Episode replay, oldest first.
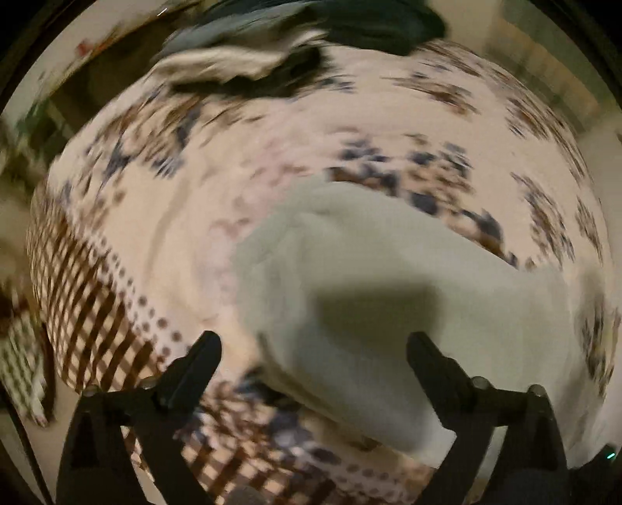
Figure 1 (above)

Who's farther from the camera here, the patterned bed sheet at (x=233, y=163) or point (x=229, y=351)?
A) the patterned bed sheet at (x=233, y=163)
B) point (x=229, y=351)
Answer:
A
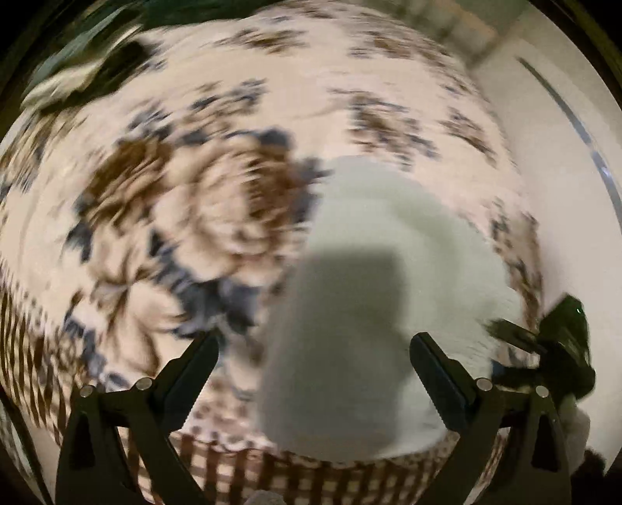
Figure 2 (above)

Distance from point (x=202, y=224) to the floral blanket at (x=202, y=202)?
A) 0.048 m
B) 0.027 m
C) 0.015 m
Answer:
B
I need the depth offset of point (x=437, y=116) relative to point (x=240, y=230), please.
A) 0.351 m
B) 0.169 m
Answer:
B
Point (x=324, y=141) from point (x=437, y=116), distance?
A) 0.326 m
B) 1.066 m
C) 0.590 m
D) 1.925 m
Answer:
A
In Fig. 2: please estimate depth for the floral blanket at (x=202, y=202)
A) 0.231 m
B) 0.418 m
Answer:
A
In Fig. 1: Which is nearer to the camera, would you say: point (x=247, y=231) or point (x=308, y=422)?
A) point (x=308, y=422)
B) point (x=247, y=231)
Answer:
A
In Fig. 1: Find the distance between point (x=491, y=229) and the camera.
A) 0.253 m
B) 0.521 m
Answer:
A
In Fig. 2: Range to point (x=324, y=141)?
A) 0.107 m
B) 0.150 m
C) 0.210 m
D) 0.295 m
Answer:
D
